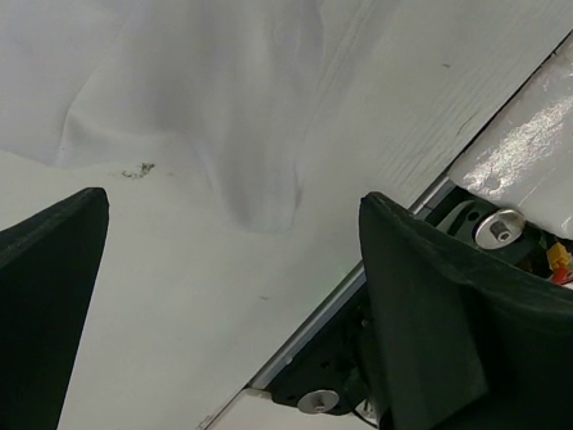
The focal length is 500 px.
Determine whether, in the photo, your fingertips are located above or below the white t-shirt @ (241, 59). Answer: below
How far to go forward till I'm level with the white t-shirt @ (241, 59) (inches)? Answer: 3.1 in
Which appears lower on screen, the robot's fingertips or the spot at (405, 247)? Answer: the spot at (405, 247)
